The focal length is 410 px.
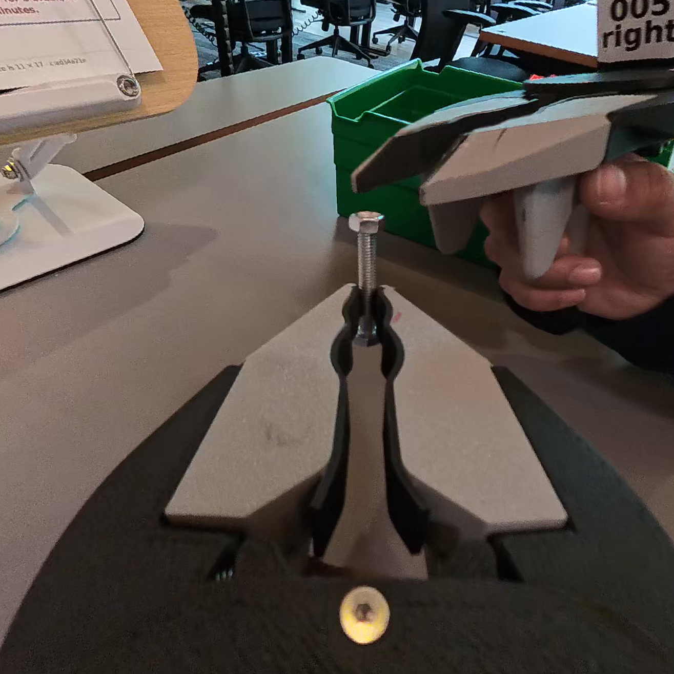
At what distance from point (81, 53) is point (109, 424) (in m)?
0.21

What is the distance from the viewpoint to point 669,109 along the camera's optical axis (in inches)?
4.80

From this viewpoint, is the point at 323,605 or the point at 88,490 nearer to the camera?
the point at 323,605

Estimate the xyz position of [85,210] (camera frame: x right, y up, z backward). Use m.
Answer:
(-0.211, 0.109, -0.367)

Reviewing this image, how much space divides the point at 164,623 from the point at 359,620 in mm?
24

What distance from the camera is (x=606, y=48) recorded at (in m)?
0.18

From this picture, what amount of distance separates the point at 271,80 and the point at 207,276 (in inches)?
21.05

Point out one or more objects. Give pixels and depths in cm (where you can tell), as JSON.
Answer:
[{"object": "nut", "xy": [369, 223], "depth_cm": 12.4}, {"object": "bolt", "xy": [366, 260], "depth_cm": 13.0}, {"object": "green bin", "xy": [388, 133]}, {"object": "table", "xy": [37, 367], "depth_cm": 25.4}]

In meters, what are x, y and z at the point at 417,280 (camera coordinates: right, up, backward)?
(0.068, 0.047, -0.336)

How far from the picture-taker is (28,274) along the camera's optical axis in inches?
11.98

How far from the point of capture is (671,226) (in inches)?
6.75

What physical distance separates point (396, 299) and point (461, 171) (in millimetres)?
41

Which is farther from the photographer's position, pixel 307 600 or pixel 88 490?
pixel 88 490

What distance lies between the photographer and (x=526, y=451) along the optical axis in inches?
2.88

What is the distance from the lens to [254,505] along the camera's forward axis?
6.8 cm

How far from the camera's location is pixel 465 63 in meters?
2.10

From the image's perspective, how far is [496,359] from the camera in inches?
10.92
